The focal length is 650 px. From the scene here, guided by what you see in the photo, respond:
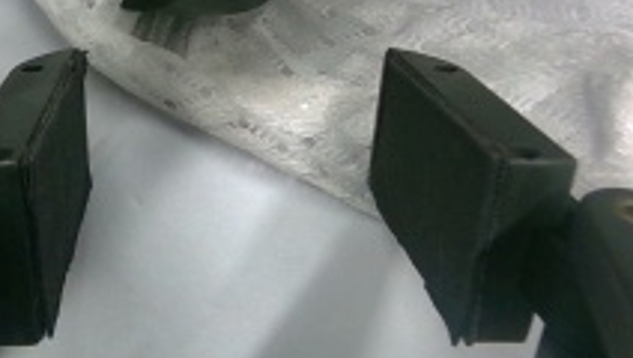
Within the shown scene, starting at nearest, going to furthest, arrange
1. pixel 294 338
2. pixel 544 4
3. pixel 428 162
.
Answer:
pixel 428 162, pixel 294 338, pixel 544 4

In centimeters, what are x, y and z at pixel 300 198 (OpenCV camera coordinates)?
(-0.3, 0.3, 10.8)

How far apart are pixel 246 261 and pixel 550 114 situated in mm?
54

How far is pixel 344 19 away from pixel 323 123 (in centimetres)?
2.3

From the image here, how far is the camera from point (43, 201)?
6.1 cm

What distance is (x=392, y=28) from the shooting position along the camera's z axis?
119 mm

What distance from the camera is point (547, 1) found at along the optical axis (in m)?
0.131

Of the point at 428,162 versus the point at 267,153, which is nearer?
the point at 428,162

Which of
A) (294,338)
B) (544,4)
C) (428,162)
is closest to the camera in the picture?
(428,162)

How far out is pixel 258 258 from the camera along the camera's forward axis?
10.3cm

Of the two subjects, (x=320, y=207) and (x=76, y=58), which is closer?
(x=76, y=58)

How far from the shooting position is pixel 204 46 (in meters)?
0.109

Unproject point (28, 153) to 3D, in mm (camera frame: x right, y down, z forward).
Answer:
(-27, -2, 58)

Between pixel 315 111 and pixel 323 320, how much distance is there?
3.4cm

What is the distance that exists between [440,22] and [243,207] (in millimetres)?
51

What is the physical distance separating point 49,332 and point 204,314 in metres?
0.036

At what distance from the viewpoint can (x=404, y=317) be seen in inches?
4.12

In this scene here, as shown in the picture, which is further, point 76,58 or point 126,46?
point 126,46

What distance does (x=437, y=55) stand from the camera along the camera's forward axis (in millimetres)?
113

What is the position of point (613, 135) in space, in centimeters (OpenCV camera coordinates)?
(4.9, -0.8, 11.9)

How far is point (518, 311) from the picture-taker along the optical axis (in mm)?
71

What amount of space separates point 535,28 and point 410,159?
6.0 cm

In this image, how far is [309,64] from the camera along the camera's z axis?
11.5 centimetres
